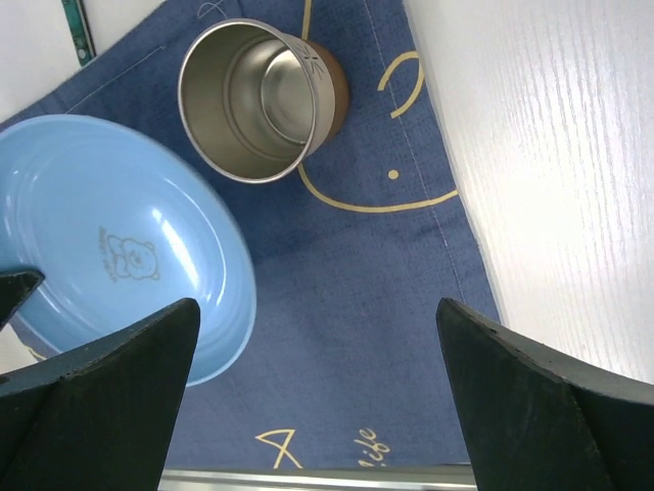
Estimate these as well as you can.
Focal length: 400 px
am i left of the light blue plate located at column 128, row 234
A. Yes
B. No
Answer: B
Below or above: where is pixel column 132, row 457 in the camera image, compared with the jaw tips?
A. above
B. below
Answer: B
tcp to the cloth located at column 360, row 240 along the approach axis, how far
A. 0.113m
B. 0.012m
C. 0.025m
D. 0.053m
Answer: A
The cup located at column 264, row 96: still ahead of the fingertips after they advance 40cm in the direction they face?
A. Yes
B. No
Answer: B
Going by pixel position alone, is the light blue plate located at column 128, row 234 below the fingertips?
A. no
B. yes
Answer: A
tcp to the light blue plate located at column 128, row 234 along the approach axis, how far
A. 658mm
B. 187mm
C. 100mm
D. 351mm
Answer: C
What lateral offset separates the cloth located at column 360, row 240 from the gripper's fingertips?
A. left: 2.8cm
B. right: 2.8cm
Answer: B
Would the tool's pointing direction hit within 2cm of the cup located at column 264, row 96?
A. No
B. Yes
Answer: A
